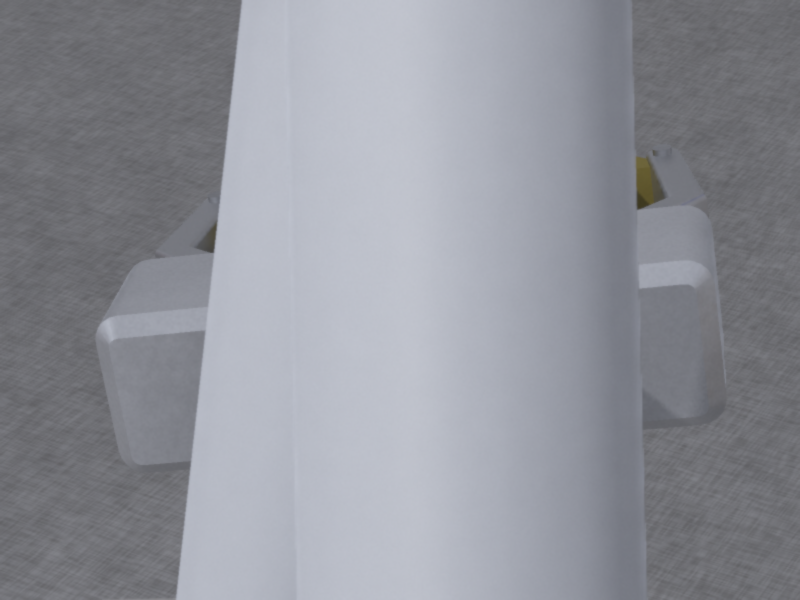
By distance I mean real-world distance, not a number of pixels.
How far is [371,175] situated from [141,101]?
86.19 inches

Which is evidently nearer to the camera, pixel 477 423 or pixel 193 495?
pixel 477 423

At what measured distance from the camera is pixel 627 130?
0.28 m

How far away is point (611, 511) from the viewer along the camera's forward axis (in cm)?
27.6

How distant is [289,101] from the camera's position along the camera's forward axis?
288 millimetres

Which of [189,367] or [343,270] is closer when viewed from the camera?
[343,270]

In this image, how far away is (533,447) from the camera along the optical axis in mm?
269

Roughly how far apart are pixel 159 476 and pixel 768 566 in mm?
474

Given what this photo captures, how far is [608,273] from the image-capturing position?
27.7cm

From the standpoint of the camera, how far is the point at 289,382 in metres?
0.30

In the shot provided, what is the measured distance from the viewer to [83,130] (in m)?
2.38

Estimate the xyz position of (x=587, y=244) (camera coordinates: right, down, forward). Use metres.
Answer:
(0.022, -0.007, 0.274)

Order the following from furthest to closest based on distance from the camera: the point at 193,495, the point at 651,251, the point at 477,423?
the point at 651,251, the point at 193,495, the point at 477,423

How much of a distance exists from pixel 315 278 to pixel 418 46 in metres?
0.03

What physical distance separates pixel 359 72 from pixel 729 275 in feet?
5.97

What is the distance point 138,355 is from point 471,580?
225 millimetres

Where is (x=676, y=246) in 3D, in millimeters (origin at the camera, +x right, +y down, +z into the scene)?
(56, -11, 474)

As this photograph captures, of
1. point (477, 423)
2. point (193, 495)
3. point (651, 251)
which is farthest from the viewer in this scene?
point (651, 251)

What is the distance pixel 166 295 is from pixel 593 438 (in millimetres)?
229

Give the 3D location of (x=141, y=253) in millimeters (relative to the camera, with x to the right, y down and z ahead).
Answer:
(-236, -43, 2142)

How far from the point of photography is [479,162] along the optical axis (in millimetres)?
269

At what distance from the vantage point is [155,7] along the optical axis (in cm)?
266.2
